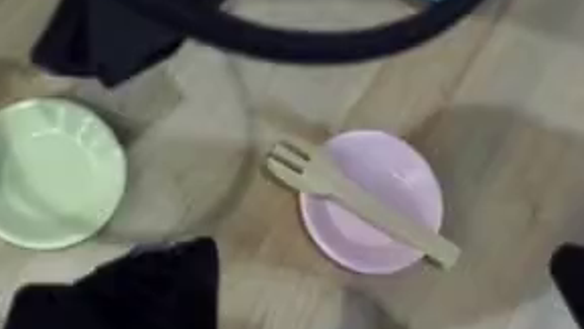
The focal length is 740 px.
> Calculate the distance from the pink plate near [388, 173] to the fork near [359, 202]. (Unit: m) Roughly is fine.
0.03 metres.
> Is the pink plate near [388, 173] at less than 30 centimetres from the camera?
Nope.
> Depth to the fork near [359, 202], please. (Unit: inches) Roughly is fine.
15 inches.
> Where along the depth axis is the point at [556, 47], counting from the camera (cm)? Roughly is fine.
48 centimetres.
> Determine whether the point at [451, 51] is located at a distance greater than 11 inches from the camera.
Yep.
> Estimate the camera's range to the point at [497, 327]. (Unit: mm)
408 millimetres.
